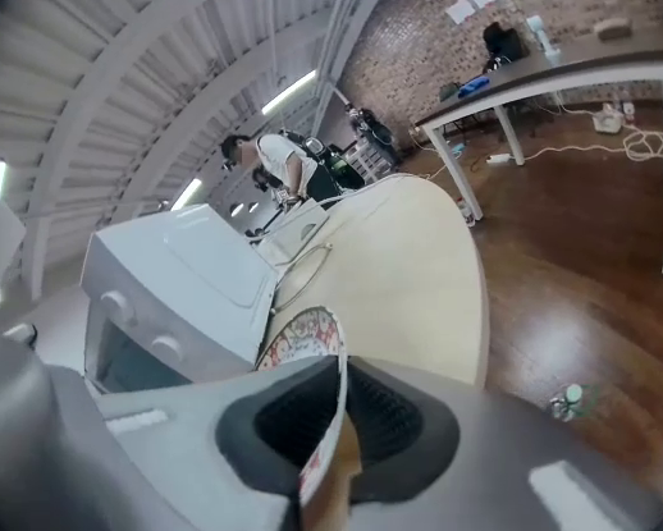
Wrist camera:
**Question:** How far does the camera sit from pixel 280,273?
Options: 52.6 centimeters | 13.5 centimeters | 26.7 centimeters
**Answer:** 52.6 centimeters

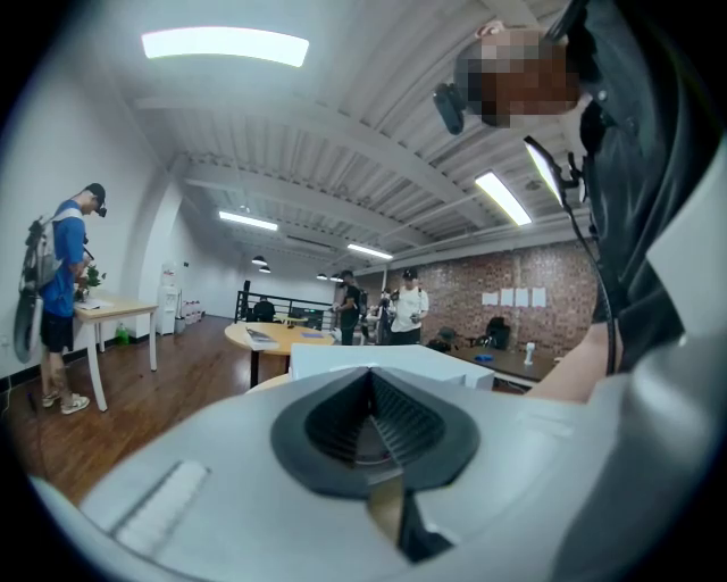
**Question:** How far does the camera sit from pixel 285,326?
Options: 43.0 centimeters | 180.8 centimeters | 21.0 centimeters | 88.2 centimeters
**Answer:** 180.8 centimeters

